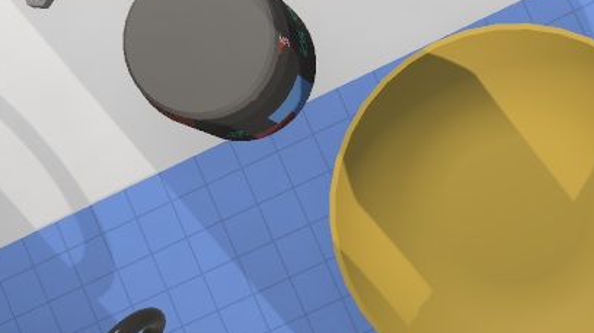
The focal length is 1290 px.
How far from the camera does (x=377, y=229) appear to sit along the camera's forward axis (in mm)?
686

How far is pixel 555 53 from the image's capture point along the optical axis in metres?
0.664

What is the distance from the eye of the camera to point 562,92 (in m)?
0.676

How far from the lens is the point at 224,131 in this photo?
66.6cm

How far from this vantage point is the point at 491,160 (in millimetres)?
689

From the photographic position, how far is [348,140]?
2.198 feet

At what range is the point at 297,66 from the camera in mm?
666

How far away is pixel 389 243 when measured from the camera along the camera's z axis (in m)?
0.687

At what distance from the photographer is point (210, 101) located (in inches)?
24.72
